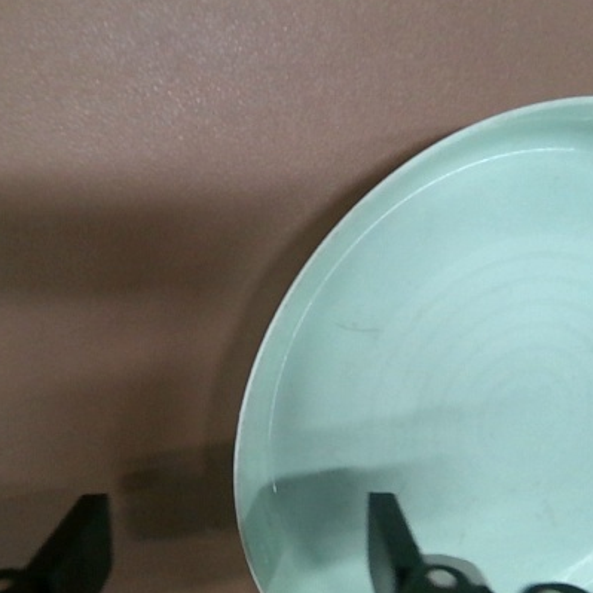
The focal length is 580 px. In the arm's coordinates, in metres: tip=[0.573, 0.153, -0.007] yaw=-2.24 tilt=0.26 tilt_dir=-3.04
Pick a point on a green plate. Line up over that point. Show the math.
Green plate: pixel (507, 367)
Going straight down, the gripper lands at: (237, 516)
Gap right in the picture ≈ 0.080 m
Gap up in the picture ≈ 0.039 m
Picture right, in the arm's axes = (cos(yaw), sin(yaw)) = (cos(-2.24), sin(-2.24)) = (-0.620, -0.784)
Picture up, in the arm's axes = (-sin(yaw), cos(yaw)) = (0.784, -0.620)
Move = gap right × picture right + gap up × picture up = 0.080 × (-0.620, -0.784) + 0.039 × (0.784, -0.620) = (-0.019, -0.087) m
Goal = tip + move = (0.573, 0.153) + (-0.019, -0.087) = (0.554, 0.066) m
Distance to move = √((-0.019)² + (-0.087)²) = 0.089 m
Lined up to begin with (within 0.02 m)? 0.089 ≥ 0.02, so no
